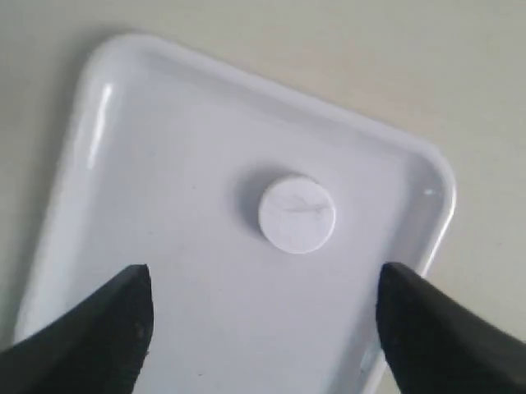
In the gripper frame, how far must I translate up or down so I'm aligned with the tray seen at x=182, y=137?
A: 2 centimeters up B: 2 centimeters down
A
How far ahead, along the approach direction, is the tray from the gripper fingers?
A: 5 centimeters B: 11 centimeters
B
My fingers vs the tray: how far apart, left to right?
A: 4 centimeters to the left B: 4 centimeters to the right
A
